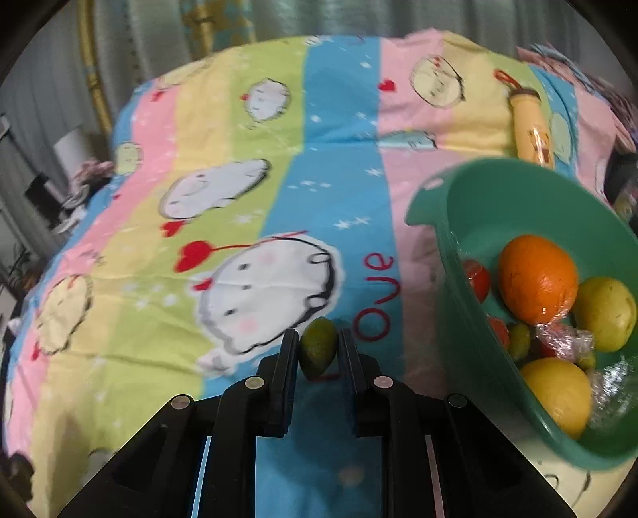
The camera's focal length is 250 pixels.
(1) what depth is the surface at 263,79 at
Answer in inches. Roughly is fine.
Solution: 12
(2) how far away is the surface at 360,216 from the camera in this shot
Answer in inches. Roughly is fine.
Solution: 8
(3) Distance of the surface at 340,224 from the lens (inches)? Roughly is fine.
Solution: 8
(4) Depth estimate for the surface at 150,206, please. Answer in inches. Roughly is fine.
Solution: 12
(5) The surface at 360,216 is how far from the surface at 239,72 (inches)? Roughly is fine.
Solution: 14
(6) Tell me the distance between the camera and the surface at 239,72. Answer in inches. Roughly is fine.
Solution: 12
